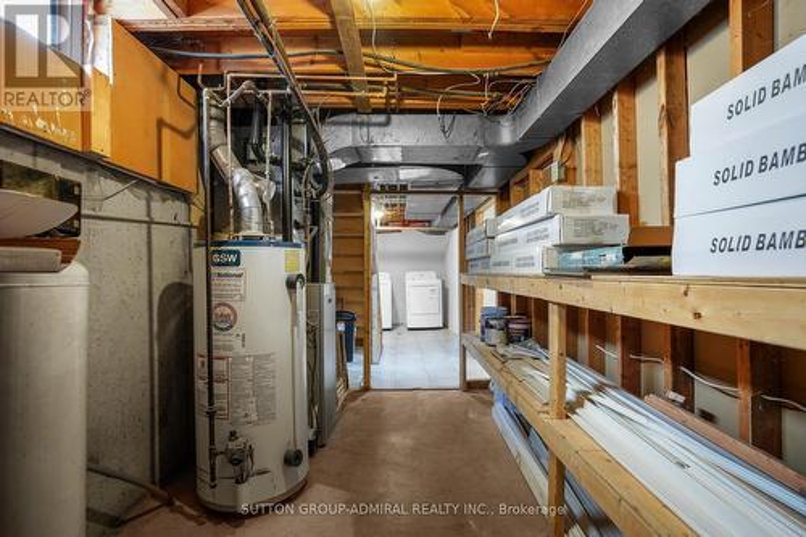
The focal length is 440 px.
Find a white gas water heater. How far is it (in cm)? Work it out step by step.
Position in the image: (252, 373)
Edge pixels: (249, 512), (252, 241)
Apparent size = sqrt((252 - 249)**2 + (512 - 241)**2) = 271 px
Actual size ~ 145.9 cm
Distance from the camera = focal length * actual size / apparent size = 440 * 145.9 / 271 = 236.9 cm
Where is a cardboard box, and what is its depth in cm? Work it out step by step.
Position in the image: (566, 233)
Edge pixels: (495, 241), (629, 226)
Apparent size = sqrt((629 - 495)**2 + (241 - 226)**2) = 135 px
Actual size ~ 67.4 cm
Distance from the camera = focal length * actual size / apparent size = 440 * 67.4 / 135 = 219.7 cm
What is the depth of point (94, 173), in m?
2.182
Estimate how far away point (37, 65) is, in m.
1.828
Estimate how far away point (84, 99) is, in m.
2.012
